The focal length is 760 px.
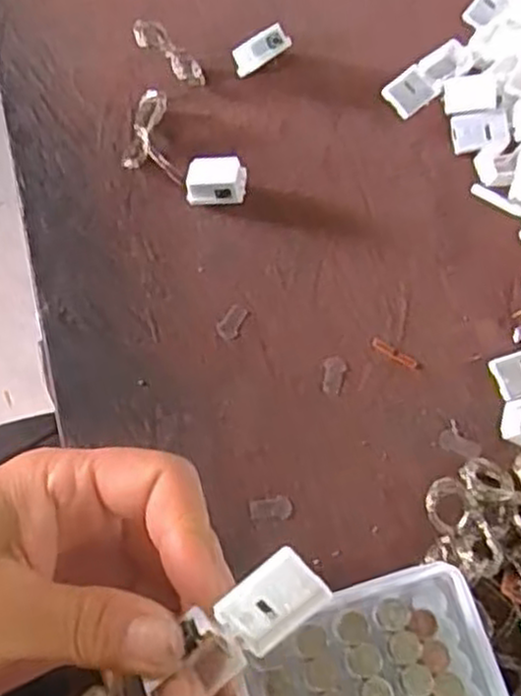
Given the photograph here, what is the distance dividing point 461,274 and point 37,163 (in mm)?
218

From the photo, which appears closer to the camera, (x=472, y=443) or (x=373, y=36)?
(x=472, y=443)

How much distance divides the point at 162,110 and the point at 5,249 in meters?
0.822

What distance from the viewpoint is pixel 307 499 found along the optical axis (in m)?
0.330

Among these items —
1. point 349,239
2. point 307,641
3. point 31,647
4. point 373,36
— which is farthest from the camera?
point 373,36

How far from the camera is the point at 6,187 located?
1.166 m

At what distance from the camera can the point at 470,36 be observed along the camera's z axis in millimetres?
423

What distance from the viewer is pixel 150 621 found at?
0.661 feet

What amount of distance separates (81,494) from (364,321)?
18.4 centimetres

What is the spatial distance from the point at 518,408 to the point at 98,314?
0.631 feet

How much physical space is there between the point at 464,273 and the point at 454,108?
0.300ft

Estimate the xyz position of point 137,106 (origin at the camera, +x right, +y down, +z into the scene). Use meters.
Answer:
(-0.064, -0.124, 0.389)

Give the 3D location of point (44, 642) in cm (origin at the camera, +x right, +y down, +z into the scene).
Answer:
(-5.8, 7.9, 20.0)

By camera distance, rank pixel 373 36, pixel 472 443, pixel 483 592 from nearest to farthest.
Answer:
pixel 483 592
pixel 472 443
pixel 373 36

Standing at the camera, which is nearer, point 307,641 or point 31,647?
point 31,647

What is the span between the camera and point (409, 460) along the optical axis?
0.341 m

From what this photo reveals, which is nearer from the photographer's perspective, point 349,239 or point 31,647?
point 31,647

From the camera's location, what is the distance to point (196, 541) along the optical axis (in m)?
0.214

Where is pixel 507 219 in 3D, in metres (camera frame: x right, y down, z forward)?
(0.119, -0.063, 0.381)

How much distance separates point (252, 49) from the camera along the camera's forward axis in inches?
15.80

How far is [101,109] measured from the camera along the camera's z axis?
394 mm

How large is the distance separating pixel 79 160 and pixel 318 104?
129 millimetres

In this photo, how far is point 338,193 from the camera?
389mm
